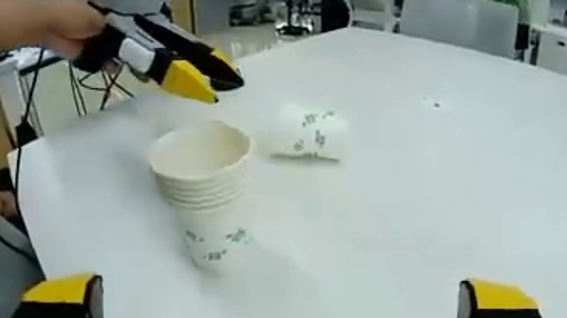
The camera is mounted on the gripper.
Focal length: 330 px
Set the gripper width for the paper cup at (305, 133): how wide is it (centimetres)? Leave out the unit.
5.3

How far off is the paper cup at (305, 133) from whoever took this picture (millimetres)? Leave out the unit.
365

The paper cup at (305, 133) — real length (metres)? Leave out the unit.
0.079

